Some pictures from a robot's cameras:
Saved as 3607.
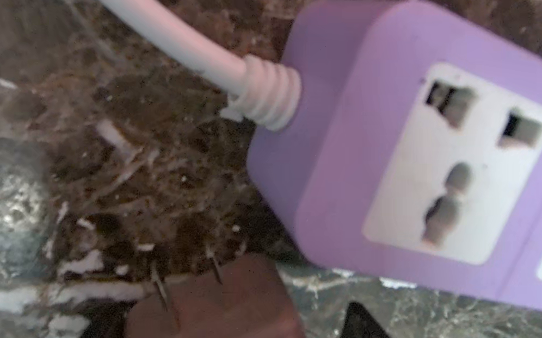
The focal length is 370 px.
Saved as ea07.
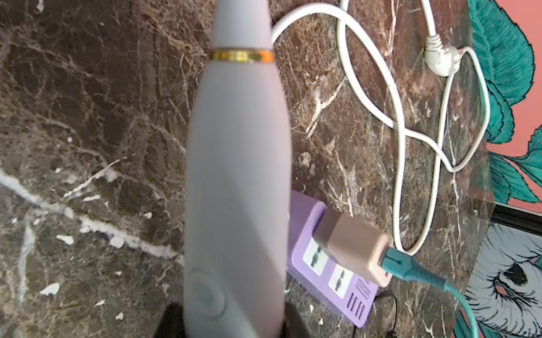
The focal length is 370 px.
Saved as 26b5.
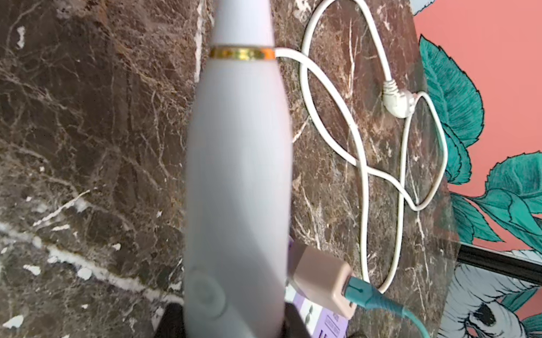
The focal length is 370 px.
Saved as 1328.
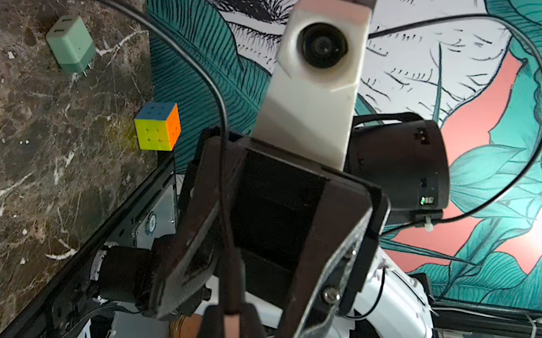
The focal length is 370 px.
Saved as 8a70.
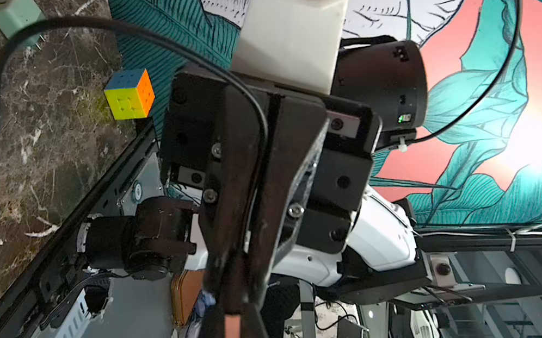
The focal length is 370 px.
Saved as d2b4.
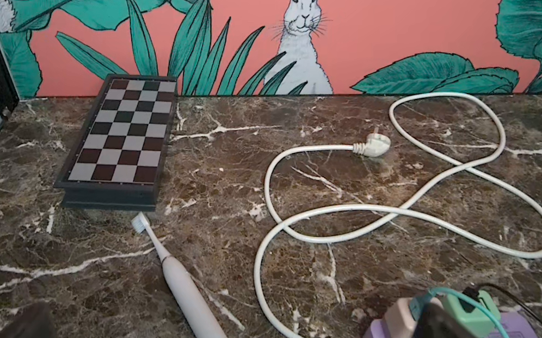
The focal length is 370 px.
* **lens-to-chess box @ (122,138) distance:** 0.51 m
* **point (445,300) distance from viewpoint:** 0.36 m
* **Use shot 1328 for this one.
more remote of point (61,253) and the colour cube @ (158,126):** the colour cube @ (158,126)
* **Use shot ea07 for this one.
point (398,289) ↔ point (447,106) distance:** 0.24 m
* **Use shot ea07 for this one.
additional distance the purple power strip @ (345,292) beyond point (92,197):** 0.16 m
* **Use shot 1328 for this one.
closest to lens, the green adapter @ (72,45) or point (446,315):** the green adapter @ (72,45)
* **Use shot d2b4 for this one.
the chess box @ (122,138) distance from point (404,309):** 0.39 m
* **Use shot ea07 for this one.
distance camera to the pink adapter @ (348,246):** 0.26 m
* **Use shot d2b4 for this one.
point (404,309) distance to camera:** 0.35 m
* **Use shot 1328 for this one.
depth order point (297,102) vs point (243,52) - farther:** point (243,52)
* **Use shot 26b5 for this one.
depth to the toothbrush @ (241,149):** 0.07 m
